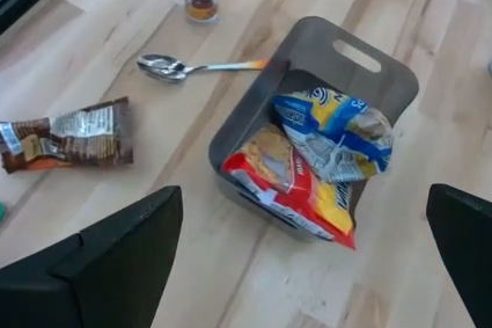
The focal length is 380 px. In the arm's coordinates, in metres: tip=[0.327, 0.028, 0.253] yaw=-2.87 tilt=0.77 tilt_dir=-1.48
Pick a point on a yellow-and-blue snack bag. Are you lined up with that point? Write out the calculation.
Yellow-and-blue snack bag: at (337, 130)
Going straight down, the gripper lands at: (235, 265)
Gap right in the image ≈ 0.072 m
Gap up in the image ≈ 0.099 m
Image right, in the arm's axes = (cos(yaw), sin(yaw)) = (cos(-2.87), sin(-2.87)) = (-0.963, -0.268)
Image up, in the arm's axes = (-sin(yaw), cos(yaw)) = (0.268, -0.963)
Move = gap right * image right + gap up * image up = 0.072 * (-0.963, -0.268) + 0.099 * (0.268, -0.963) = (-0.043, -0.115) m
New position = tip + move = (0.327, 0.028) + (-0.043, -0.115) = (0.284, -0.087) m
Length of the move = sqrt((-0.043)^2 + (-0.115)^2) = 0.123 m
Lined up (within 0.02 m)? 0.123 >= 0.02, so no
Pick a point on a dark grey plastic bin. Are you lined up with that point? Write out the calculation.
Dark grey plastic bin: at (307, 65)
Going straight down, the gripper lands at: (235, 265)
Gap right in the image ≈ 0.074 m
Gap up in the image ≈ 0.219 m
Image right, in the arm's axes = (cos(yaw), sin(yaw)) = (cos(-2.87), sin(-2.87)) = (-0.963, -0.268)
Image up, in the arm's axes = (-sin(yaw), cos(yaw)) = (0.268, -0.963)
Move = gap right * image right + gap up * image up = 0.074 * (-0.963, -0.268) + 0.219 * (0.268, -0.963) = (-0.013, -0.231) m
New position = tip + move = (0.327, 0.028) + (-0.013, -0.231) = (0.314, -0.203) m
Length of the move = sqrt((-0.013)^2 + (-0.231)^2) = 0.231 m
Lined up (within 0.02 m)? 0.231 >= 0.02, so no
